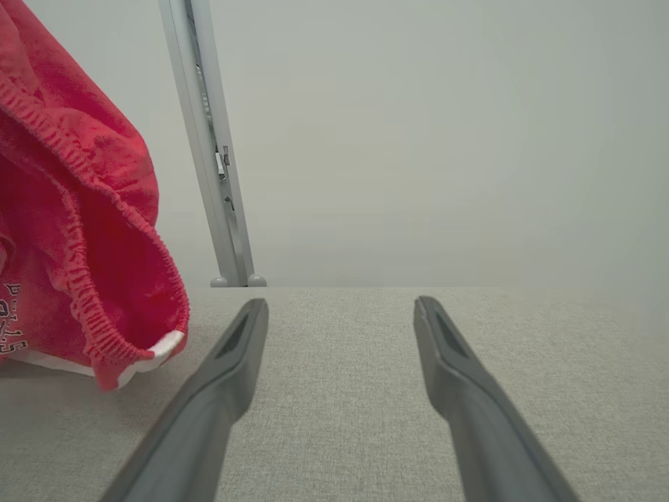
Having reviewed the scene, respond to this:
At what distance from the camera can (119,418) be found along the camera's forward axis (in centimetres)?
25.1

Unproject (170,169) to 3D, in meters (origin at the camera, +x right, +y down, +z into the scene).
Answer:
(-0.303, -0.149, 0.661)

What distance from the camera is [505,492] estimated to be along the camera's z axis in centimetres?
5.6

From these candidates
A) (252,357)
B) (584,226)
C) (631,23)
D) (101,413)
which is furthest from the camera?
(584,226)

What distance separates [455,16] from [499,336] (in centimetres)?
47.3

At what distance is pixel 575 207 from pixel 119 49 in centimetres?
81.3

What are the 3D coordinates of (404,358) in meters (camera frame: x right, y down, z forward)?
(0.057, 0.090, 0.303)

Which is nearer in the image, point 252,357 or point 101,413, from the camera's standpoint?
point 252,357

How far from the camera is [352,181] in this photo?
2.129 ft

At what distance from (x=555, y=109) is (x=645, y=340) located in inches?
15.39

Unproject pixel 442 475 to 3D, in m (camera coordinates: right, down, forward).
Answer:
(0.062, 0.130, 0.208)

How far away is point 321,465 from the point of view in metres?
0.215

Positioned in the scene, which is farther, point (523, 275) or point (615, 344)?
point (523, 275)

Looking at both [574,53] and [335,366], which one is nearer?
[335,366]

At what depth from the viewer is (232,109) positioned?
0.621 metres

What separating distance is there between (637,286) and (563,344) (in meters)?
0.499

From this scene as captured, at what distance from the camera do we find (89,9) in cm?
55.7

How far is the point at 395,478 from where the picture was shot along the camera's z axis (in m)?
0.207

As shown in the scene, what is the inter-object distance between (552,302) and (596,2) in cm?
44.9

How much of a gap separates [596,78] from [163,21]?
68.2 centimetres

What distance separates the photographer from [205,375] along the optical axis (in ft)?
0.253

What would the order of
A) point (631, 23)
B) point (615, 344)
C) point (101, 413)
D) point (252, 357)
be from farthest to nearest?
point (631, 23), point (615, 344), point (101, 413), point (252, 357)

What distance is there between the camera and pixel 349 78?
0.581m
